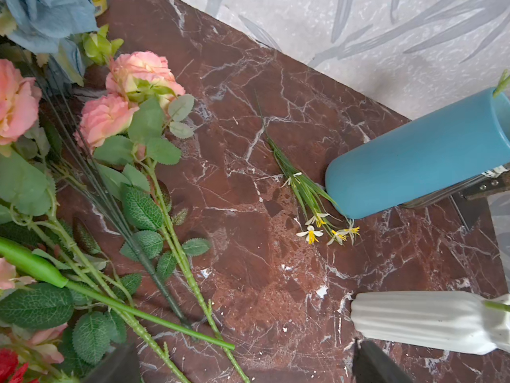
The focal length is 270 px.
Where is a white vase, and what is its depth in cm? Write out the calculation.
Pixel: (437, 319)
Edge pixels: (439, 348), (448, 291)
Size in the image = sqrt((448 - 439)**2 + (348 - 291)**2) = 58 px
Real size ~ 6.0 cm
Distance from the camera = focal length * real size / size in the image = 270 * 6.0 / 58 = 27.9 cm
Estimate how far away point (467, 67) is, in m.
0.517
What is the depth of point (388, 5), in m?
0.418
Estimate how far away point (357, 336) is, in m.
0.388
